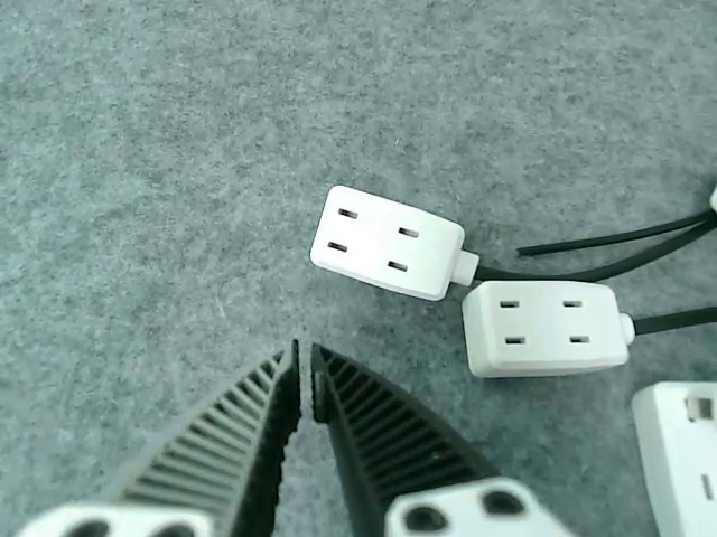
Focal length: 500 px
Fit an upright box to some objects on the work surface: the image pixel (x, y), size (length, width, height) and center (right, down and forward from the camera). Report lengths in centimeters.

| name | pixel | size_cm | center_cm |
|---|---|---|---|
| white power strip | [512, 328] | [5.6, 3.0, 2.4] | [6.4, 2.2, 17.2] |
| white power strip | [376, 241] | [5.6, 2.7, 2.8] | [1.3, -0.4, 18.1] |

